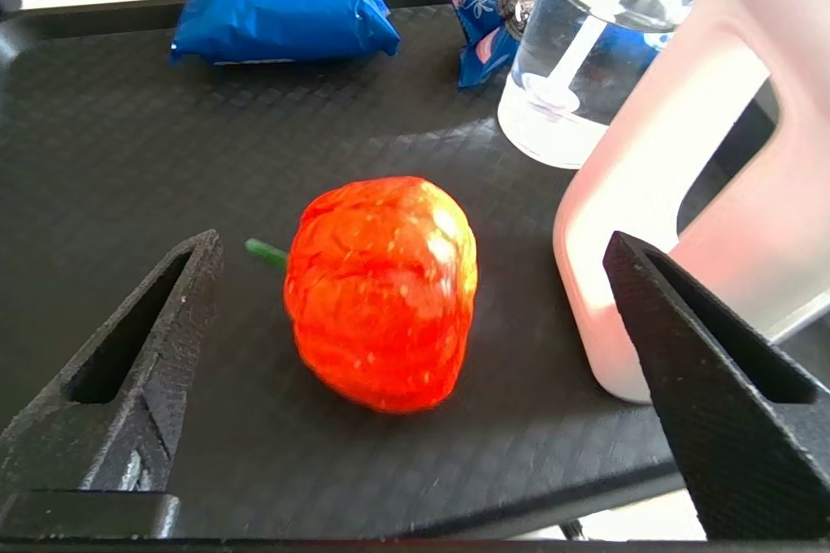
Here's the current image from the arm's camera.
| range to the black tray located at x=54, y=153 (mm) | 252 |
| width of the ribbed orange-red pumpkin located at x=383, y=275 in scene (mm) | 60 |
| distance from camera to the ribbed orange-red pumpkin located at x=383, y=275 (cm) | 15.0 |
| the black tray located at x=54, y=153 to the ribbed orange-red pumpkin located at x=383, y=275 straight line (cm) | 19.3 |
